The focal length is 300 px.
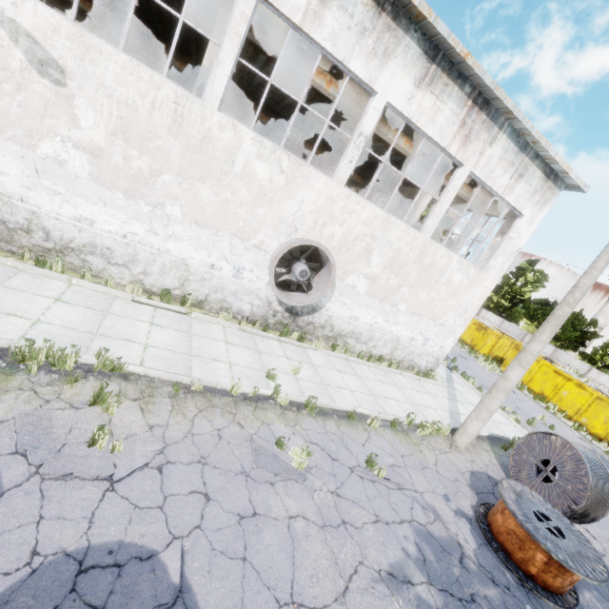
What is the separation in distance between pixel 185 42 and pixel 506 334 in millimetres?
35936

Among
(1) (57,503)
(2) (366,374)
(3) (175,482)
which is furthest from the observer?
(2) (366,374)

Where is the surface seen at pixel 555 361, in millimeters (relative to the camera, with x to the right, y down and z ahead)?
(23507, 5308, 28547)

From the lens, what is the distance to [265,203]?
902 cm

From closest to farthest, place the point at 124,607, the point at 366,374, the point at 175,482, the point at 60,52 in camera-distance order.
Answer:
1. the point at 124,607
2. the point at 175,482
3. the point at 60,52
4. the point at 366,374

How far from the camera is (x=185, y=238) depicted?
344 inches

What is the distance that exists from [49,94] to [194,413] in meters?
7.55

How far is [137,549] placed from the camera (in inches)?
139

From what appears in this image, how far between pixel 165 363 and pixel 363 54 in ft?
30.7

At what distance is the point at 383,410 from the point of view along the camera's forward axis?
9453 mm

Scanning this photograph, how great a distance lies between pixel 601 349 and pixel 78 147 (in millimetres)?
48358

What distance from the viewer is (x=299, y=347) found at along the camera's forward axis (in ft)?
35.1

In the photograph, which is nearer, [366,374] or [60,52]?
[60,52]

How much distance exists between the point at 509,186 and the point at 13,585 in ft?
50.3

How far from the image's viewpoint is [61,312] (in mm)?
6559

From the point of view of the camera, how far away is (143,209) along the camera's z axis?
8117mm

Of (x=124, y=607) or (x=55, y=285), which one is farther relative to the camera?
(x=55, y=285)

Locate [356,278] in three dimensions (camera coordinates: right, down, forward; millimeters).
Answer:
(1899, -958, 11148)

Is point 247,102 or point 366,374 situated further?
point 247,102

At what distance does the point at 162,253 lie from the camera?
8.73 meters

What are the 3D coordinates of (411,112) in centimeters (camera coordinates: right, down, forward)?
(324, -580, 922)

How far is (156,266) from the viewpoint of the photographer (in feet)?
29.0

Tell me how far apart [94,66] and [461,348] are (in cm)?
2808
